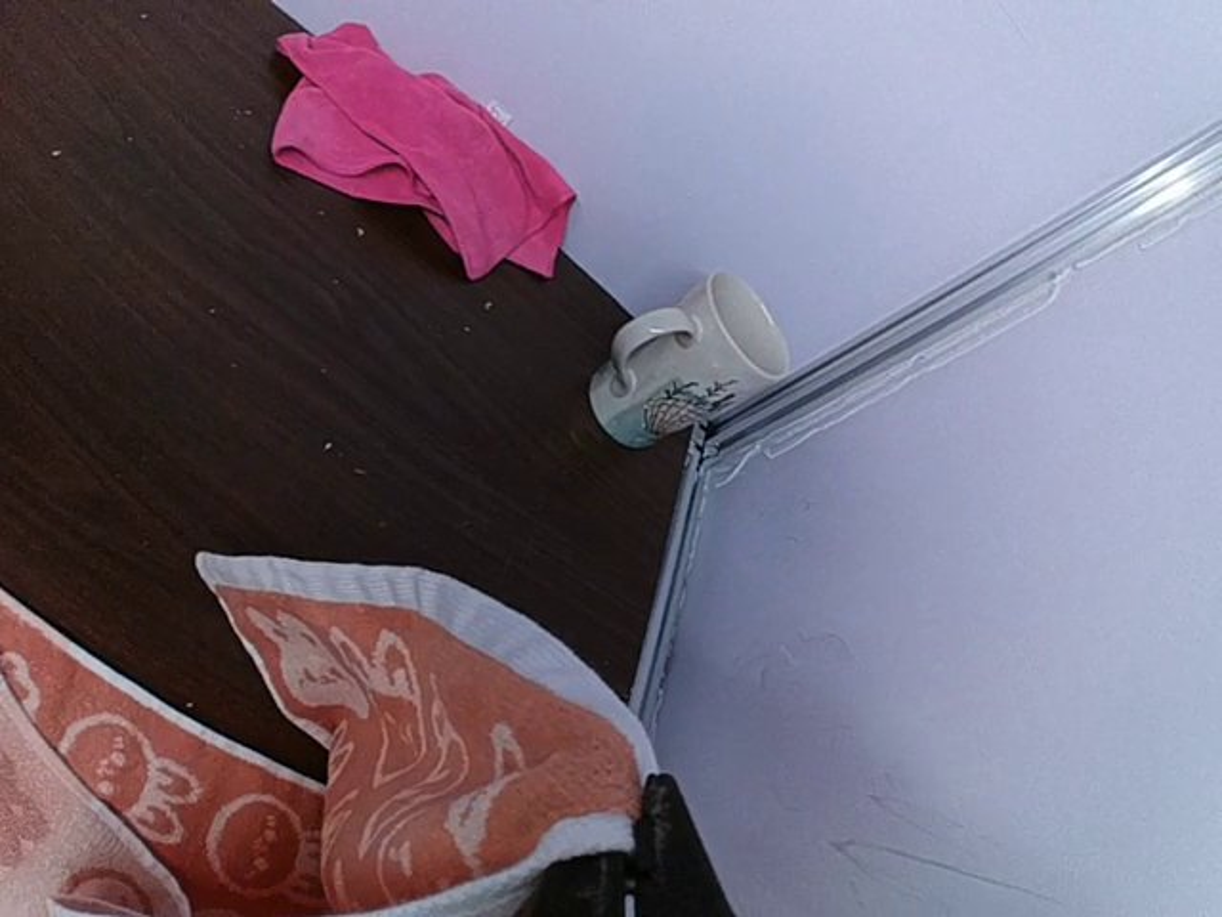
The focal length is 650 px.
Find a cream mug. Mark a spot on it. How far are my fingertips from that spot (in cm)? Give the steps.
Where the fingertips would meet: at (631, 801), depth ≈ 9.2 cm
Cream mug: at (694, 358), depth ≈ 43.8 cm
Forward = object depth - fingertip depth = 43.8 - 9.2 = 34.6 cm
Right of the fingertips ≈ 4.8 cm
Down from the fingertips ≈ -12.0 cm
Straight-line distance = sqrt(forward^2 + right^2 + down^2) = sqrt(34.6^2 + 4.8^2 + (-12.0)^2) = 36.9 cm
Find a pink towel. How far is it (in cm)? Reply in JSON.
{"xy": [379, 132], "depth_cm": 41.8}
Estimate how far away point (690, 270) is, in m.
0.56
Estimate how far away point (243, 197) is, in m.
0.35
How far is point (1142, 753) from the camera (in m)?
0.21
